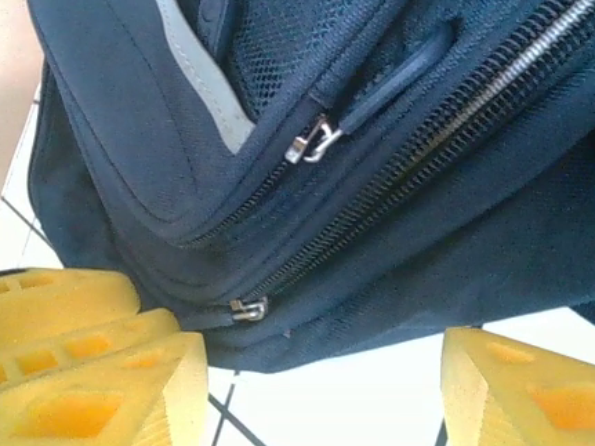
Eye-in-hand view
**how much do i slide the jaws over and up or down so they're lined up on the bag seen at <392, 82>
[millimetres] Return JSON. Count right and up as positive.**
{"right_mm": 14, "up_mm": 37}

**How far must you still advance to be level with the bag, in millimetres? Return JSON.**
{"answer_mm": 37}

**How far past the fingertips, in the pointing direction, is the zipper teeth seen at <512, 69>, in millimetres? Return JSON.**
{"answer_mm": 26}

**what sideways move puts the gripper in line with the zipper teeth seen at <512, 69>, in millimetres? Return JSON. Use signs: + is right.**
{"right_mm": 34}

